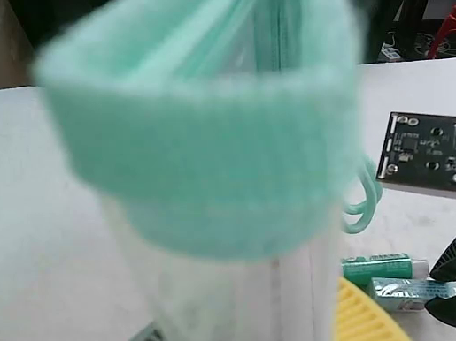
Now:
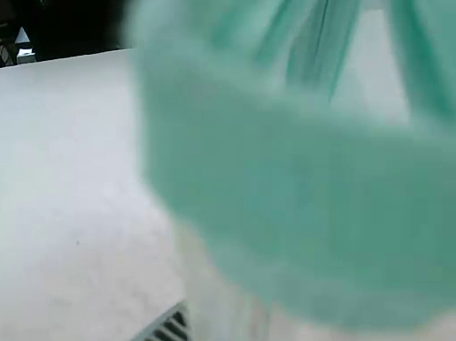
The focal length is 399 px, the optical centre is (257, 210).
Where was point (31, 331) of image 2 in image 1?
[87, 336]
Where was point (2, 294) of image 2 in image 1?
[64, 296]
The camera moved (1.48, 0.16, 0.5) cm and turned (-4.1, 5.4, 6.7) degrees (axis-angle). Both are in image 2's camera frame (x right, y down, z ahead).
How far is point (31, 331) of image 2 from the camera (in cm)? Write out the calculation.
Match in image 1: (87, 336)
Lens distortion: small
With the camera's turn undone = (87, 336) rotated by (4.1, -5.4, -6.7) degrees = (60, 331)
Disparity in x = 60 - 31 = 29 px
Pixels from centre = 60 - 257 = -197 px
Depth = (focal length * move right - pixels from centre * move ahead) / disparity = (399 * 1.48 - (-197) * 0.5) / 29 = (590.52 - (-98.5)) / 29 = 689.02 / 29 = 23.8 cm
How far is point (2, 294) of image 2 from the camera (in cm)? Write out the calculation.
Match in image 1: (64, 296)
Lens distortion: small
With the camera's turn undone = (64, 296) rotated by (4.1, -5.4, -6.7) degrees = (29, 295)
Disparity in x = 29 - 2 = 27 px
Pixels from centre = 29 - 257 = -228 px
Depth = (focal length * move right - pixels from centre * move ahead) / disparity = (399 * 1.48 - (-228) * 0.5) / 27 = (590.52 - (-114)) / 27 = 704.52 / 27 = 26.1 cm
